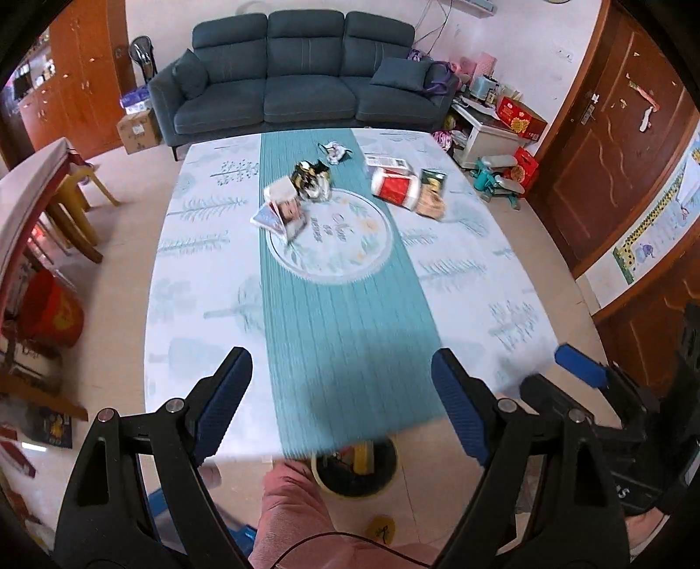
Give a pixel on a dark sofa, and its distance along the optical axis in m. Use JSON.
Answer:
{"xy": [302, 75], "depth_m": 1.651}

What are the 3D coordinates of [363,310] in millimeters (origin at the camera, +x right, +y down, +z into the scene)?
(28, 47, 359)

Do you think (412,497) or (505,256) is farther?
(412,497)

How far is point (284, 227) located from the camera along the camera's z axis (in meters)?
0.39

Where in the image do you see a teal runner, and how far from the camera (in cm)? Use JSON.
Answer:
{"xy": [341, 315], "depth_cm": 35.1}

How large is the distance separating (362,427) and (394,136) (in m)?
0.66

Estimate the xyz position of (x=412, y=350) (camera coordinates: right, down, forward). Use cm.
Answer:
(9.1, 9.8, 33.4)

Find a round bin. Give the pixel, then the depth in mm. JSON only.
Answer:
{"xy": [357, 471], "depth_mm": 687}

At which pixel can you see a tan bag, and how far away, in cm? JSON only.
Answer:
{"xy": [431, 195], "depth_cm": 45.9}

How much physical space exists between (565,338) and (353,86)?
211.8 centimetres

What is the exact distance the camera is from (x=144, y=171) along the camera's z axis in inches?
57.25

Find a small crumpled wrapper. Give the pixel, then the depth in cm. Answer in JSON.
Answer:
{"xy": [335, 151], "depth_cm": 53.8}

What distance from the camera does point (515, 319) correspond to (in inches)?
14.81

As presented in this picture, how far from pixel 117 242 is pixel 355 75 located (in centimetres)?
206.0

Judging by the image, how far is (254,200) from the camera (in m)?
0.45

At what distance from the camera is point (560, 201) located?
1554 millimetres

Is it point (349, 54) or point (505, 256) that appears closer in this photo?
point (505, 256)

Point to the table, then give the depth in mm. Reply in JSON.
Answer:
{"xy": [210, 307], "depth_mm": 333}

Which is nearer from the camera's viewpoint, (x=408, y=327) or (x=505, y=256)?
(x=408, y=327)

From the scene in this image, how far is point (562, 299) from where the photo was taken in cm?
125.5

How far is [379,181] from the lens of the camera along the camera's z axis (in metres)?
0.46

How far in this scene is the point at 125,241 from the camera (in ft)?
3.71

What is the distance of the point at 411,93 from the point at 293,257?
179.3cm
